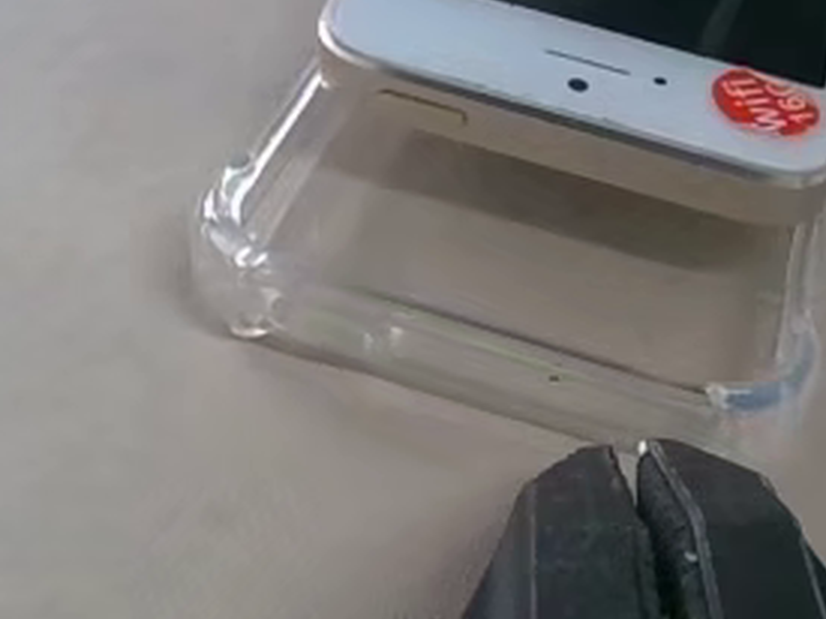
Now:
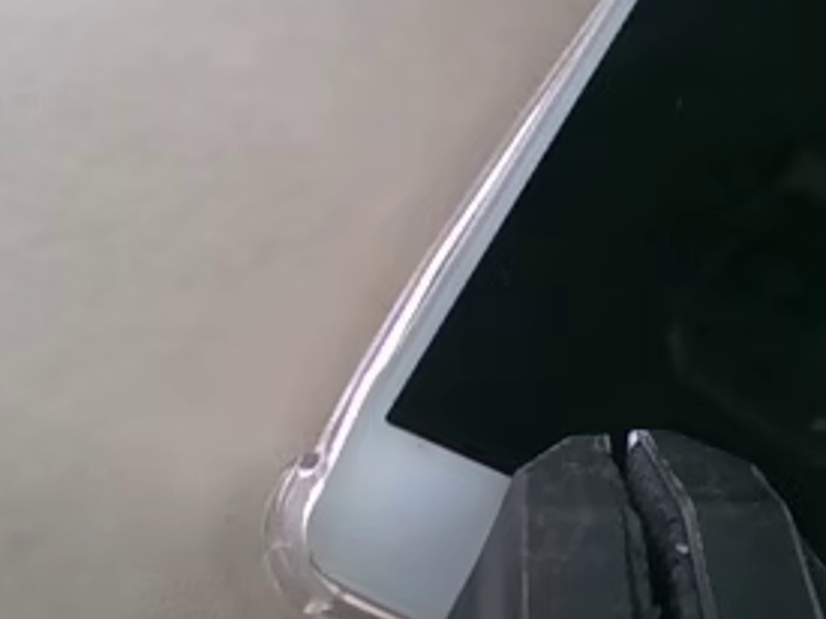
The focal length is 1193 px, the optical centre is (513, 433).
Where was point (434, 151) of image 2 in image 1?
out of view
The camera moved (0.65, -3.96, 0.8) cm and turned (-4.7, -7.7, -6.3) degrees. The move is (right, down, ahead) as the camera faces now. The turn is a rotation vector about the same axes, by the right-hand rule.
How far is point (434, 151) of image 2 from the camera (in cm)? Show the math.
Same point in image 1: out of view, so can't triangulate
Estimated depth ≈ 13.7 cm
